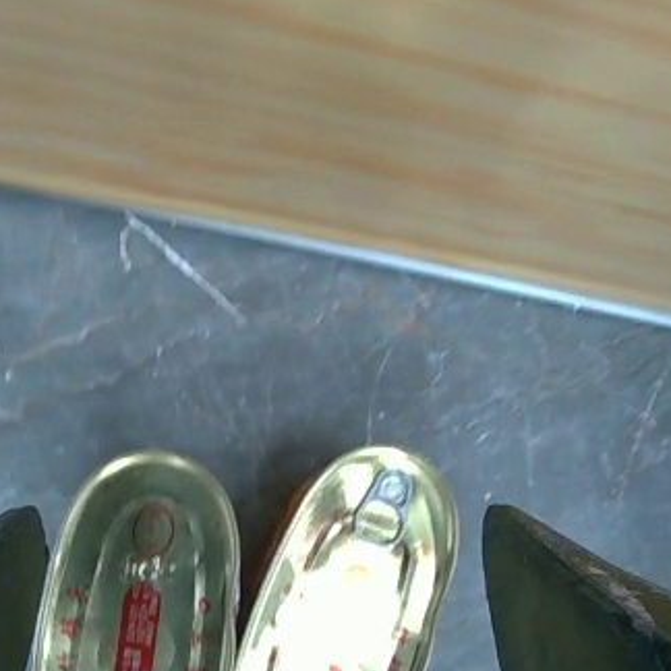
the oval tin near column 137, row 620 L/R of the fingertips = left
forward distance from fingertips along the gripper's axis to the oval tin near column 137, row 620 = 53 mm
